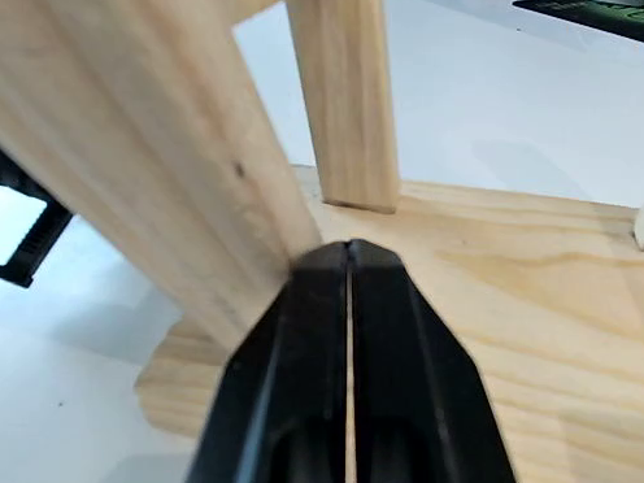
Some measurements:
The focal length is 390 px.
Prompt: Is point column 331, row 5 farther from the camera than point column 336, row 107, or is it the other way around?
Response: I'd go with point column 336, row 107.

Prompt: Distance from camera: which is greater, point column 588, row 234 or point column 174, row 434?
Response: Point column 588, row 234 is the farther one.

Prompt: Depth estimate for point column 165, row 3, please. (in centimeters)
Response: 6.2 cm.

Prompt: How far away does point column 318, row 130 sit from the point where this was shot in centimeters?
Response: Approximately 17.6 cm.

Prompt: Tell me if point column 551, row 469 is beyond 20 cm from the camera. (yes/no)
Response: no

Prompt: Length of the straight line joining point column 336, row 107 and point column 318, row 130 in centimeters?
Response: My estimate is 1.5 cm.

